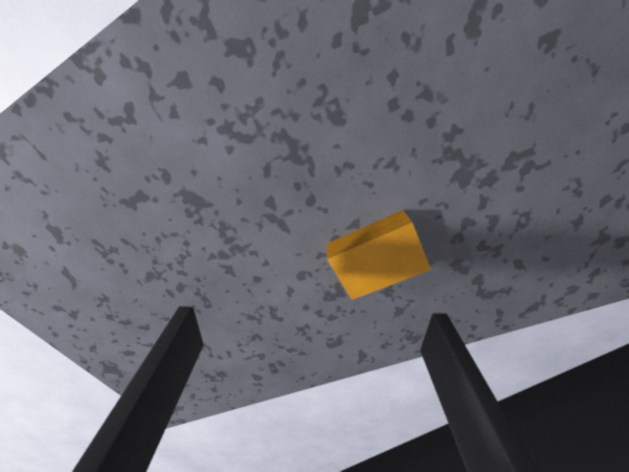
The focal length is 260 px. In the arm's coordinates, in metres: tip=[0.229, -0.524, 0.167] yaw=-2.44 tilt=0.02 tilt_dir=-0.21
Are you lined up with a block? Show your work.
Block: at (377, 255)
Going straight down, the gripper lands at: (316, 239)
Gap right in the picture: about 0.037 m
Gap up in the picture: about 0.002 m
Picture right, in the arm's axes = (cos(yaw), sin(yaw)) = (cos(-2.44), sin(-2.44)) = (-0.764, -0.645)
Picture up, in the arm's axes = (-sin(yaw), cos(yaw)) = (0.645, -0.764)
Move = gap right * picture right + gap up * picture up = 0.037 * (-0.764, -0.645) + 0.002 * (0.645, -0.764) = (-0.027, -0.025) m
Target = tip + move = (0.229, -0.524) + (-0.027, -0.025) = (0.202, -0.549) m
Length of the move = sqrt((-0.027)^2 + (-0.025)^2) = 0.037 m
Lined up (within 0.02 m)? 0.037 >= 0.02, so no
